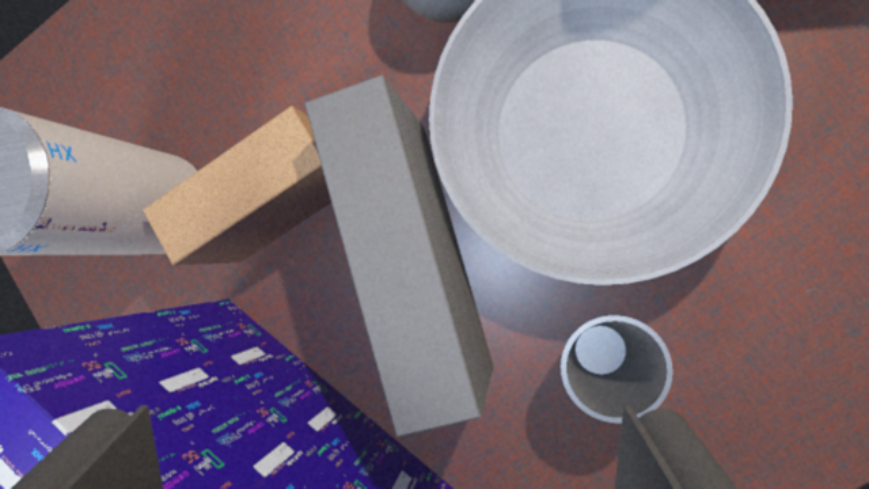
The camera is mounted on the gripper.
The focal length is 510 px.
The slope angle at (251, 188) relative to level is 0 deg.
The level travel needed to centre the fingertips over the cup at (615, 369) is 7.2 centimeters.
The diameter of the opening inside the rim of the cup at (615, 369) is 4.6 centimeters.
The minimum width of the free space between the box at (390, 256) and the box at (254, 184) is 0.8 centimeters.
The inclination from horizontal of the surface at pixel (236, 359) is 90 deg.
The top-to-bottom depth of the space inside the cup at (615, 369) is 4.8 centimeters.
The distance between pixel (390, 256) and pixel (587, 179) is 13.7 centimeters.
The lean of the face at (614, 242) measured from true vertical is 41 deg.
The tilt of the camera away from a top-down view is 10 deg.
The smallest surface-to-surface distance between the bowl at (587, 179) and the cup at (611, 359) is 1.5 centimeters.
